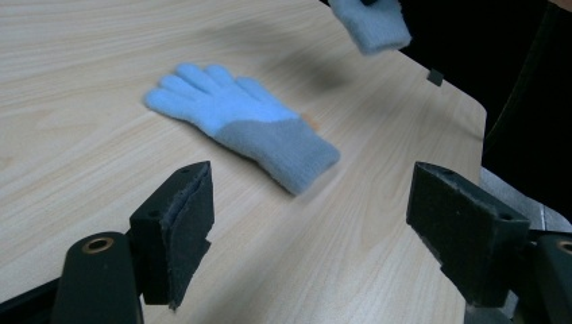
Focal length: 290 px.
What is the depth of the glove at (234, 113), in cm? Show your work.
True size ≈ 13.2 cm
Edges: (169, 74), (326, 168)
Apparent size = √((326 − 169)² + (168 − 74)²) = 183 px
Distance = focal length × true size / apparent size = 290 × 13.2 / 183 = 20.9 cm
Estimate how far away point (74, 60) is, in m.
0.196
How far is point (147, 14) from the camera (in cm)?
26.4
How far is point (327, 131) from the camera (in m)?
0.243
